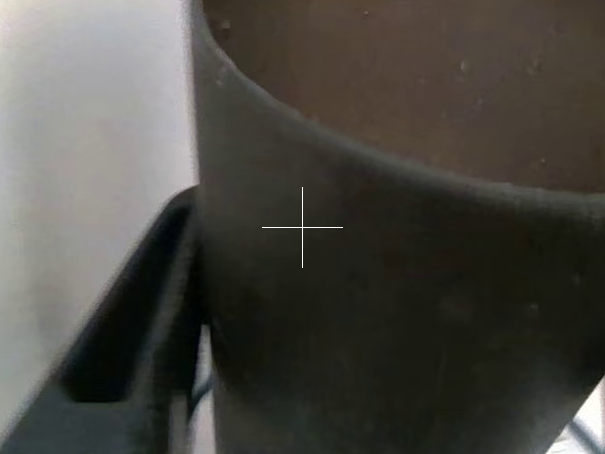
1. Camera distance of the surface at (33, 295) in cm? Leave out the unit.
10.8
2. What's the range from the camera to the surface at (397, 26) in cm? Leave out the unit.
10.9
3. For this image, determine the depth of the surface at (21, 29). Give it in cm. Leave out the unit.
9.1
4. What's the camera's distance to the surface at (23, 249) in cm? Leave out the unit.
10.2
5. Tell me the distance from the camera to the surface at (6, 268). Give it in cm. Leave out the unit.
9.9
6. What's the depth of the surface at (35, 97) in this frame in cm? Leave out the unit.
9.7
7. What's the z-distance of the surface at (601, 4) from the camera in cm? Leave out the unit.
9.7
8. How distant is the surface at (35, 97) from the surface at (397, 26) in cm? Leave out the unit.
5.7
